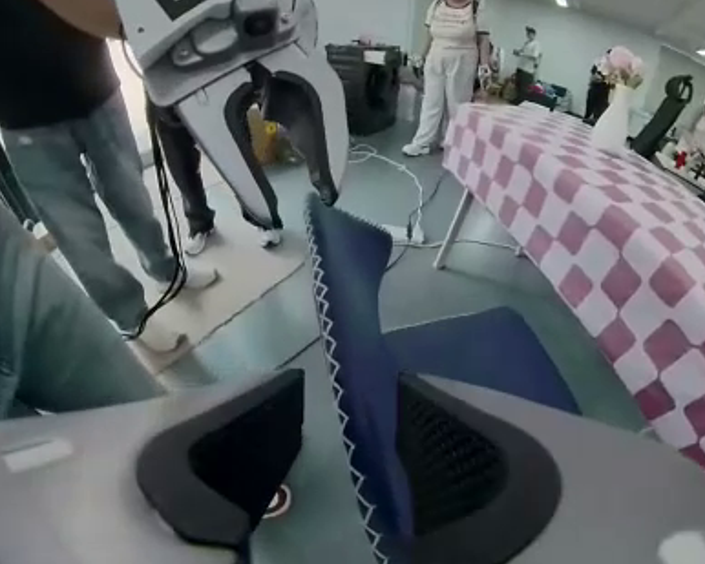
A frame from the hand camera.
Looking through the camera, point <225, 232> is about 4.7 feet away.
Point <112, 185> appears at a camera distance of 2.2 feet.
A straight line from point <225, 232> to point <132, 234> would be 2.0 feet long.
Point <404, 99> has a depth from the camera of 8.7 feet.
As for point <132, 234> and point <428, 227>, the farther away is point <428, 227>.
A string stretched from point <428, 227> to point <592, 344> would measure 3.4 feet.
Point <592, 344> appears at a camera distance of 3.4 feet.
